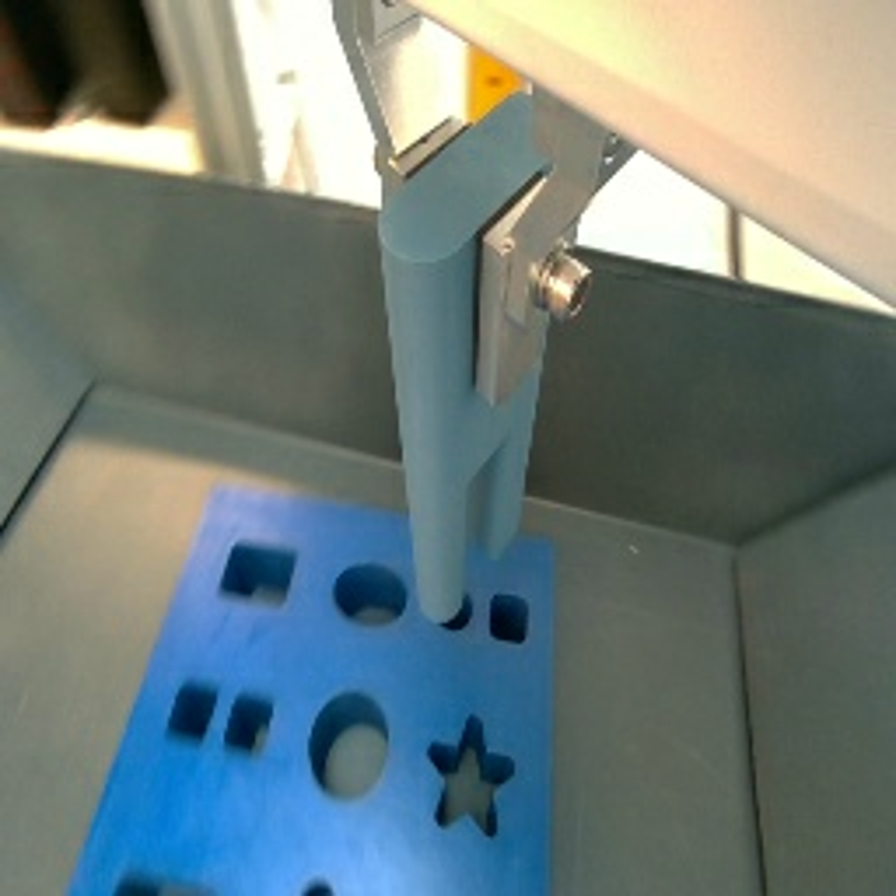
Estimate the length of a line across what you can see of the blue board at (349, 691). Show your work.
Physical span ≈ 23.0 cm
Edges: (141, 691), (551, 691)
Apparent span = 551 − 141 = 410 px
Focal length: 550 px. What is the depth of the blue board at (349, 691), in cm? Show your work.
Distance from the camera = focal length × physical span / apparent span = 550 × 23.0 / 410 = 30.9 cm
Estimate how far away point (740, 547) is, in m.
0.402
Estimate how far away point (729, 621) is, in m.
0.381
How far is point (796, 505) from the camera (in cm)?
37.4
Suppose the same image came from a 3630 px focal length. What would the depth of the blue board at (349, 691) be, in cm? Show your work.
Distance from the camera = focal length × physical span / apparent span = 3630 × 23.0 / 410 = 203.6 cm
